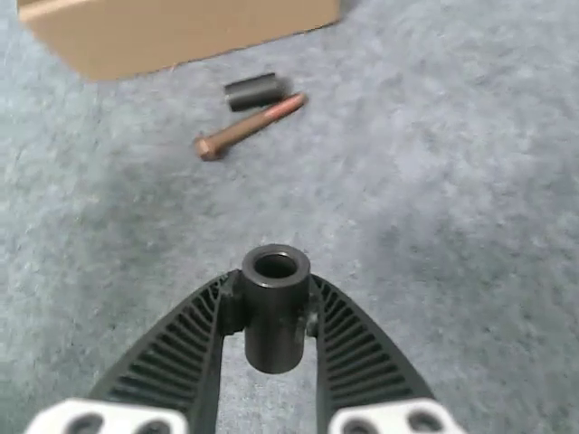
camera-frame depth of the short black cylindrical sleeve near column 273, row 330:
4.7 in.
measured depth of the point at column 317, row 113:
10.2 in.
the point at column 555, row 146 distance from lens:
9.0 in.
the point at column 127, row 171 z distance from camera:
10.6 in.
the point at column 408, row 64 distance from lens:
10.2 in.
